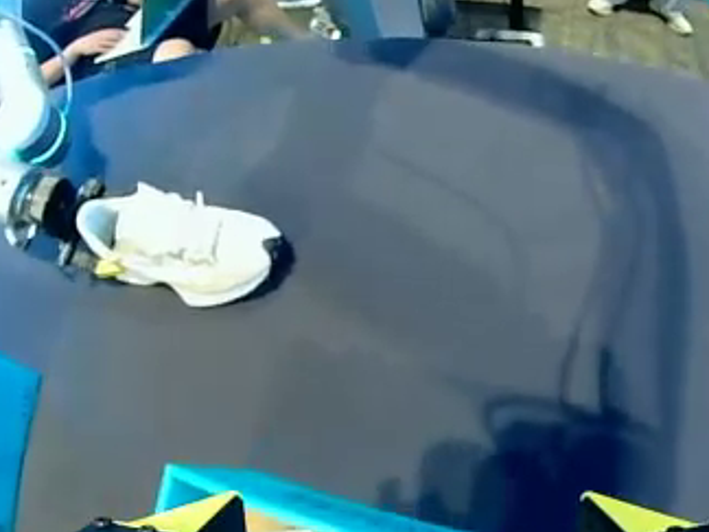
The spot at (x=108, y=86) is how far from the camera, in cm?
88.0

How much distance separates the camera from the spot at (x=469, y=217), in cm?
50.0

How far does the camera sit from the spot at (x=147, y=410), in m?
0.507

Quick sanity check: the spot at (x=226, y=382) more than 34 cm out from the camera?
Yes

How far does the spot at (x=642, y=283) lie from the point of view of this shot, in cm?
41.7

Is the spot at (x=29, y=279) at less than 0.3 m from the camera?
No

